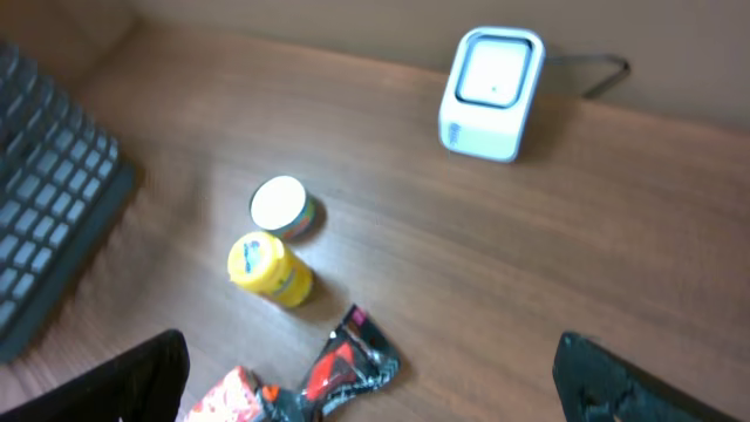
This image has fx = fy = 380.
**Is the small white box more than 4 centimetres in width? True or false?**
true

**So how far is the yellow can at pixel (x=266, y=269) from the small white box at pixel (x=498, y=62), in cm?**
roughly 32.5 centimetres

**Please check if the yellow can's width goes beyond 2 centimetres. True or false?**
true

**Please tell me whether the small white box or the yellow can is farther from the camera.**
the small white box

